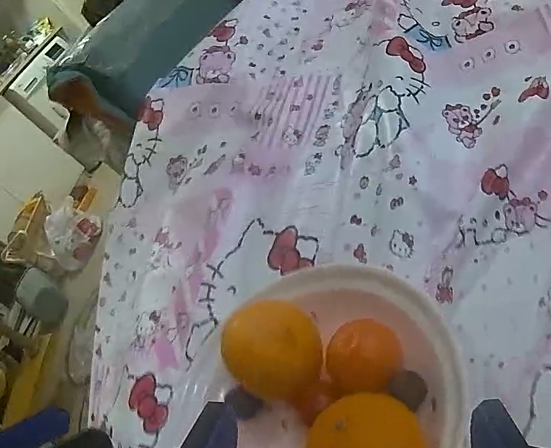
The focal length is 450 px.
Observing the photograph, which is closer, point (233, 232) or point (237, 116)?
point (233, 232)

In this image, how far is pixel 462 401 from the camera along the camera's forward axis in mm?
184

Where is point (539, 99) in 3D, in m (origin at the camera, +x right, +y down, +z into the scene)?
(0.176, -0.094, 0.265)

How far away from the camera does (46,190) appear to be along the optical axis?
2421mm

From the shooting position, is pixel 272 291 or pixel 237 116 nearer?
pixel 272 291

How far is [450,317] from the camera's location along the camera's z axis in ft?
0.777

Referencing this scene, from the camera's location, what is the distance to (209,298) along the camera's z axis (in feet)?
1.167

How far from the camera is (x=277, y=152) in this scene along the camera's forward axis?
425mm

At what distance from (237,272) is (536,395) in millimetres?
249

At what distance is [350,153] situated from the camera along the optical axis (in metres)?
0.358

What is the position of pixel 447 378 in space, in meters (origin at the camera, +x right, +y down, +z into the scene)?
(0.084, 0.076, 0.202)

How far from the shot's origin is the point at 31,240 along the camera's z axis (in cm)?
190.2

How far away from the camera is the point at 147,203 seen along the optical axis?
1.644ft

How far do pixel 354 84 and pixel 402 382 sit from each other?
293 millimetres

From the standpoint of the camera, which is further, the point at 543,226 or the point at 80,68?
the point at 80,68

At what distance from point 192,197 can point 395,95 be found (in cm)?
21.5

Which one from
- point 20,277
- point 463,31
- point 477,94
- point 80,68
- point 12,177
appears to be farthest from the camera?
point 12,177

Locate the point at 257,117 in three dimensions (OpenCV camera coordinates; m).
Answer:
(-0.021, -0.111, 0.461)

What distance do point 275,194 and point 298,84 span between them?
0.145m

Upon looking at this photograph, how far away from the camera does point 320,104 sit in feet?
1.437

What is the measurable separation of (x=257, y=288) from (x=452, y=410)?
0.189m

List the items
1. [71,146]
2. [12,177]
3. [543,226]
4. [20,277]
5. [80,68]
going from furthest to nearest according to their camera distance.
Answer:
1. [12,177]
2. [20,277]
3. [71,146]
4. [80,68]
5. [543,226]

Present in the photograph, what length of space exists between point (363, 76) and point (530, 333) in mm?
288
